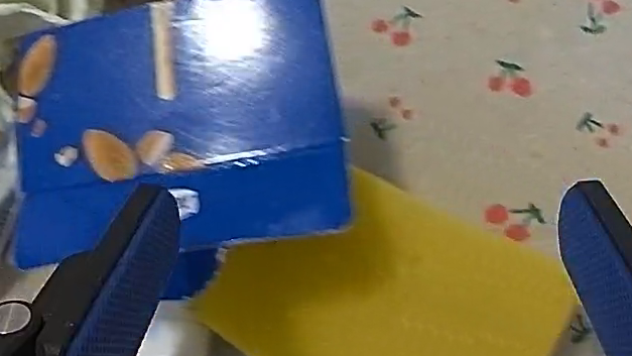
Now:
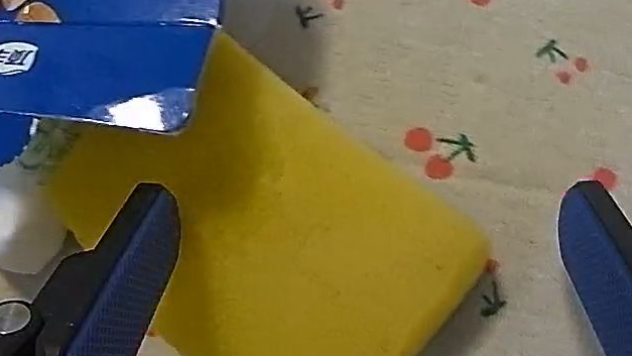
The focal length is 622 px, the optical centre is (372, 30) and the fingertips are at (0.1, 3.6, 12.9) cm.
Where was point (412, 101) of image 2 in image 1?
[485, 184]
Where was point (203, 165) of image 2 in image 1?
[337, 258]
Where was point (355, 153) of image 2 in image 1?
[448, 233]
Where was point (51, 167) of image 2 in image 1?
[200, 289]
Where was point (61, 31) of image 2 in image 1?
[207, 173]
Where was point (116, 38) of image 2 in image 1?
[260, 169]
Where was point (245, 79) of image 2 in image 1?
[360, 185]
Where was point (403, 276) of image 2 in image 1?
[507, 325]
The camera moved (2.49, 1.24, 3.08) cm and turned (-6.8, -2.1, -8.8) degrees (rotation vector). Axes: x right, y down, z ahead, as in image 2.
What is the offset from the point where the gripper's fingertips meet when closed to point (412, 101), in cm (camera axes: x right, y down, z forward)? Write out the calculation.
Same point in image 1: (485, 184)
Lens distortion: small
Corrected for the turn = (485, 184) rotated by (6.8, 2.1, 8.8) degrees = (487, 125)
Disparity in x = 487 - 412 = 75 px
Pixels from centre = 487 - 372 = 115 px
Depth = (focal length · move right - pixels from centre · move ahead) / disparity = (622 · 2.49 - 115 · 3.08) / 75 = (1548.78 - 354.2) / 75 = 1194.58 / 75 = 15.9 cm
Right of the camera = (x - centre x) · depth / focal length = (412 - 372) · 15.9 / 622 = 1.0 cm
Down from the camera = (y - centre y) · depth / focal length = (101 - 30) · 15.9 / 622 = 1.8 cm
Offset = (right, down, depth) - fingertips = (1.0, 1.8, 15.9) - (0.1, 3.6, 12.9) = (0.9, -1.8, 3.0) cm
Is that point where the fingertips would close? no
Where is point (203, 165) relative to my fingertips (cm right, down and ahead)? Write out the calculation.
Same point in image 1: (337, 258)
Lens distortion: small
Corrected for the turn = (337, 258) rotated by (6.8, 2.1, 8.8) degrees = (333, 171)
Disparity in x = 333 - 203 = 130 px
Pixels from centre = 333 - 372 = -39 px
Depth = (focal length · move right - pixels from centre · move ahead) / disparity = (622 · 2.49 - (-39) · 3.08) / 130 = (1548.78 - (-120.12)) / 130 = 1668.9 / 130 = 12.8 cm
Right of the camera ≈ -3.6 cm
Down from the camera ≈ 2.9 cm
Offset = (right, down, depth) - fingertips = (-3.6, 2.9, 12.8) - (0.1, 3.6, 12.9) = (-3.7, -0.7, -0.1) cm
Is that point where the fingertips would close? maybe
